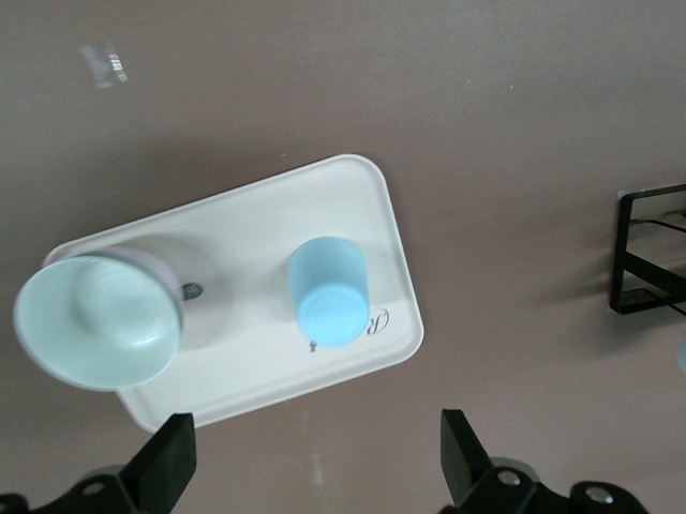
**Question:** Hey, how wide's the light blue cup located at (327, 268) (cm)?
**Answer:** 5.9

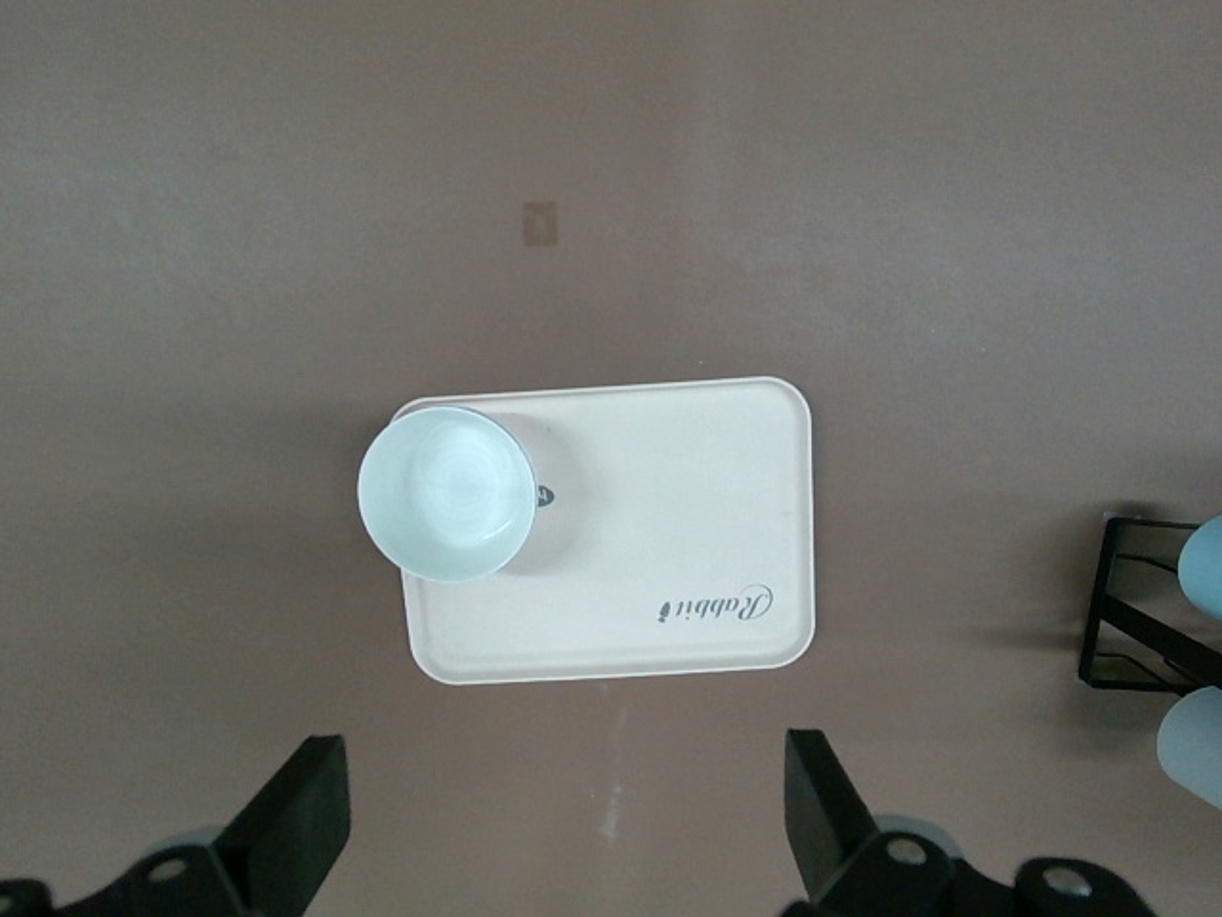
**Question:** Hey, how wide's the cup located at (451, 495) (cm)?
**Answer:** 12.2

